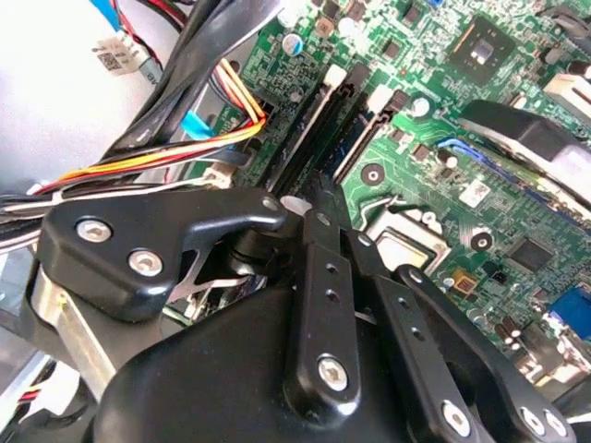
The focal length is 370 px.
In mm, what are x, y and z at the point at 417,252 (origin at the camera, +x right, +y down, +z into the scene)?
(68, 19, 200)

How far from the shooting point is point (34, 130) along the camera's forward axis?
0.194m

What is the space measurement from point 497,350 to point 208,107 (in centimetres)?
15.6

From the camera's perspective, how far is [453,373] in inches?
3.95

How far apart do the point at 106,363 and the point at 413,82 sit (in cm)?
16.1

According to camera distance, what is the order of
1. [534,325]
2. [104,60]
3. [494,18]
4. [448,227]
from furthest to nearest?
1. [534,325]
2. [448,227]
3. [494,18]
4. [104,60]

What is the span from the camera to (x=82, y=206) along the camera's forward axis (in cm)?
7.8

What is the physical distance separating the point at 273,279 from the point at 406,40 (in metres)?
0.120

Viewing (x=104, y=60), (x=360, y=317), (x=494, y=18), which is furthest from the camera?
(x=494, y=18)

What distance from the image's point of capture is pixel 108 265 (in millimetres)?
69

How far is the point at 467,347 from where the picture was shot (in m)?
0.098

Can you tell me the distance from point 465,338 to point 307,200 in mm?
75

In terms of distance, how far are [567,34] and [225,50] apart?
150mm

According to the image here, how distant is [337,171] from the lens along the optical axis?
0.554 feet

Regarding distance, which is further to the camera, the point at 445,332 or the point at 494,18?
the point at 494,18

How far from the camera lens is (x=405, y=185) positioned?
0.619ft

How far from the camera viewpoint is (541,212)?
0.195m

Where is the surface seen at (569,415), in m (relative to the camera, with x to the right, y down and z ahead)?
(0.139, 0.100, 0.183)

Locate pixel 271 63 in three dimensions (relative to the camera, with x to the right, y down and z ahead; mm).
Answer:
(-10, -69, 163)

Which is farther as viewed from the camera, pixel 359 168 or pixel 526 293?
pixel 526 293

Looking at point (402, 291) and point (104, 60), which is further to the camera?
point (104, 60)

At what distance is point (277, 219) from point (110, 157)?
0.219ft

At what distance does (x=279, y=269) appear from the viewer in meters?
0.114
